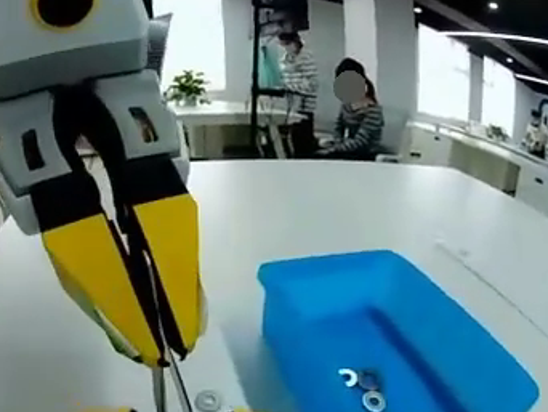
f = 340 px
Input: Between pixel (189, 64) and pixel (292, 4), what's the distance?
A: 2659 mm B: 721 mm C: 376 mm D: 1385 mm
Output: A
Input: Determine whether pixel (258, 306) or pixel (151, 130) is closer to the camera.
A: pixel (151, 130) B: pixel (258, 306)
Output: A
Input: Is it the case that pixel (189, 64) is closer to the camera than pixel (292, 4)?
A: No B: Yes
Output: A
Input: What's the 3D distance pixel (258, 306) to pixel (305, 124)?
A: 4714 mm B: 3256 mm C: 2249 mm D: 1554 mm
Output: C
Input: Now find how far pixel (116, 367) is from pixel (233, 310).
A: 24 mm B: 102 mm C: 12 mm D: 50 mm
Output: B
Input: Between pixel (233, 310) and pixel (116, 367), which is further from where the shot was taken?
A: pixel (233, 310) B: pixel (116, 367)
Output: A
